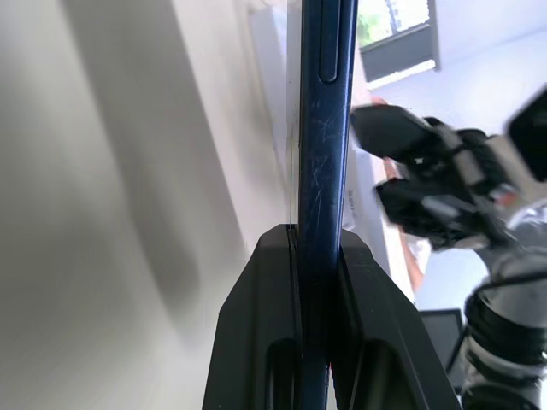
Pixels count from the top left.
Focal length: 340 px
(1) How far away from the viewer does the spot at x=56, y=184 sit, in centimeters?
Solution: I'd say 10 cm.
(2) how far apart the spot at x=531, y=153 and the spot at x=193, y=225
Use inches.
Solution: My estimate is 7 in.
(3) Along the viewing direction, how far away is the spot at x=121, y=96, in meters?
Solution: Roughly 0.13 m from the viewpoint.
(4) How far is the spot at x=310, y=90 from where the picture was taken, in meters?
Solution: It's 0.07 m away.
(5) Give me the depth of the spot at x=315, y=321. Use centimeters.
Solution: It's 7 cm away.
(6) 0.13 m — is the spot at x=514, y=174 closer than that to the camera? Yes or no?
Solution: No.
